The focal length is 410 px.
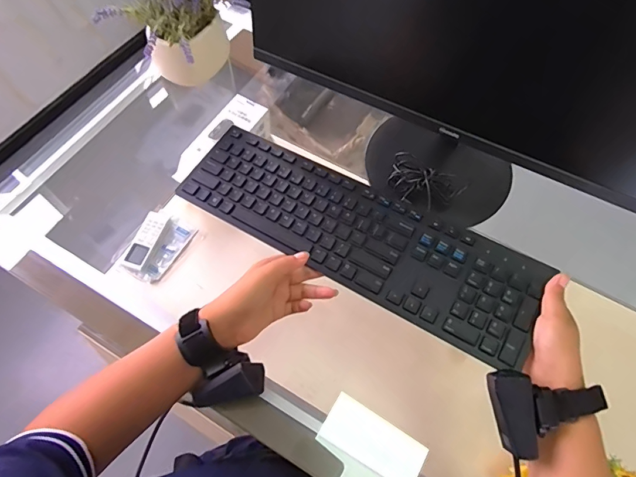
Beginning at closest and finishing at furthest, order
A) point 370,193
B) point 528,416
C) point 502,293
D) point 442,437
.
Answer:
point 528,416
point 502,293
point 370,193
point 442,437

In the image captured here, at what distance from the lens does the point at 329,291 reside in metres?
0.443

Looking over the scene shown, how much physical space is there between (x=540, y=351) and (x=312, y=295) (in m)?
0.231

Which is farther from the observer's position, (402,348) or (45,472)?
(402,348)

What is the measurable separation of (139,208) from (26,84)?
1.489 m

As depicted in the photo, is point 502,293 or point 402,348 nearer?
point 502,293

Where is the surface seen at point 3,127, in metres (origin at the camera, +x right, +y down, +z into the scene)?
(-1.355, -0.480, 1.766)

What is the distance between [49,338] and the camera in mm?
1471

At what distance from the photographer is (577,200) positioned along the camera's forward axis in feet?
2.742

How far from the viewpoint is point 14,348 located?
1.450 metres

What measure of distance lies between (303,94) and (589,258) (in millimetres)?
1129

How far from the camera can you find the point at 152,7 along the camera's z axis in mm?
547

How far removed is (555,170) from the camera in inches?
17.26

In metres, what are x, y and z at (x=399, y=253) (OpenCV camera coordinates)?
(0.091, 0.017, 0.450)

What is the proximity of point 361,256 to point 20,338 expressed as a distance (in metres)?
1.539

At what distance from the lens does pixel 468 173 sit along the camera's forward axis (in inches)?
21.52

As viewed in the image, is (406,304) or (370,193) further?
(370,193)

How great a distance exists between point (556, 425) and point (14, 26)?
2227 mm

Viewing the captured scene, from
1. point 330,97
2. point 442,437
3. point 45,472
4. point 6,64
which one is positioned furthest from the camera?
point 6,64

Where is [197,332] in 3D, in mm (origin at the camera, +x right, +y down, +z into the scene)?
(-111, 87, 376)

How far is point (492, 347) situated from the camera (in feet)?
1.293

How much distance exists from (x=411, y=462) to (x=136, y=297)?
2.032ft

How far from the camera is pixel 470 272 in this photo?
43.1 cm
